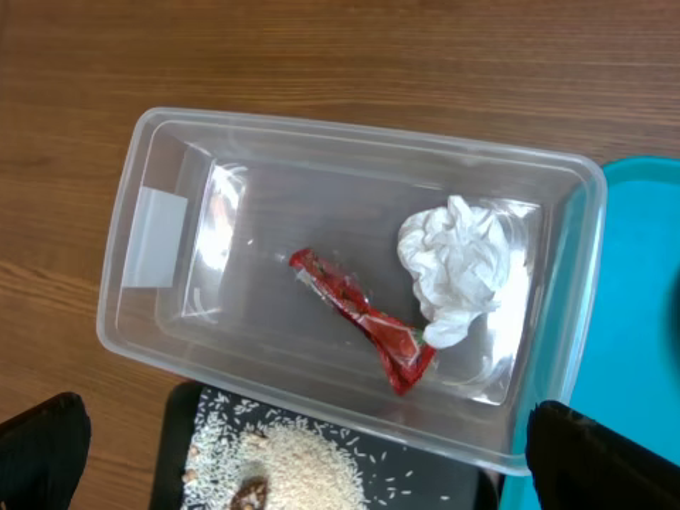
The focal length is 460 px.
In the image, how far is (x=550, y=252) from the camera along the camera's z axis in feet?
1.150

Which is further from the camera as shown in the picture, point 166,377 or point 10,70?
point 10,70

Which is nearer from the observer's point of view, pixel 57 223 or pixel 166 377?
pixel 166 377

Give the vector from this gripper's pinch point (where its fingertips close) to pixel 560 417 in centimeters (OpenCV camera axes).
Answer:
(4.8, -0.4, -0.7)

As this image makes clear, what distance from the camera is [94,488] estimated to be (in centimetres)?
45.0

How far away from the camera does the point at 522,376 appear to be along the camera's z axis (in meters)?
0.355

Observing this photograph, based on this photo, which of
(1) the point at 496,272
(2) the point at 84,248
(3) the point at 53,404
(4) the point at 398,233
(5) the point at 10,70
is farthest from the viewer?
(5) the point at 10,70

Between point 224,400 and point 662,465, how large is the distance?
39.3 centimetres

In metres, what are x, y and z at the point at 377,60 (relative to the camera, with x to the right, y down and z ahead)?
(0.032, -0.171, 0.406)

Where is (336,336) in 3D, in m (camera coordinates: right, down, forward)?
(-0.004, 0.069, 0.394)

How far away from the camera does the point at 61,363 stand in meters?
0.469

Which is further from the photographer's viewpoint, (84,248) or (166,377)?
(84,248)

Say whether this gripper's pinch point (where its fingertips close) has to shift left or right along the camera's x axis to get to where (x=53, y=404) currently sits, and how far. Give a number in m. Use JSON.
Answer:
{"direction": "left", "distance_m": 0.046}

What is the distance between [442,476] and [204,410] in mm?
216

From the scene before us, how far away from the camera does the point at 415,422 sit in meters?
0.334

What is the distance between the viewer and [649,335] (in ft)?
1.121

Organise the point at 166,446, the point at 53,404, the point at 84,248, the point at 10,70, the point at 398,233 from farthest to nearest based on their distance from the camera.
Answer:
the point at 10,70
the point at 84,248
the point at 166,446
the point at 398,233
the point at 53,404

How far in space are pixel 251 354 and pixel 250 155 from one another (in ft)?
0.584

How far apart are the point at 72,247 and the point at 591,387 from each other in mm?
498

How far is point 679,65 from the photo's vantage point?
1.152 ft

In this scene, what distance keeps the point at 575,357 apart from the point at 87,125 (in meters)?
0.498

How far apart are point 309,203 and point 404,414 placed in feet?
0.627

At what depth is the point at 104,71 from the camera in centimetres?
47.8

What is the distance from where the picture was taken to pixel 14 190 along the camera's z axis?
497 mm

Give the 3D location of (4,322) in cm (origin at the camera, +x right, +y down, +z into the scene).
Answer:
(-37.7, 7.6, 49.0)

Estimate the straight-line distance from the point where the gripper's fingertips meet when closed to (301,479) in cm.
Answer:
33.9

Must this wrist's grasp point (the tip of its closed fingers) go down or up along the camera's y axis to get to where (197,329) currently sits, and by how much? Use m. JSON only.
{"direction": "down", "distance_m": 0.035}
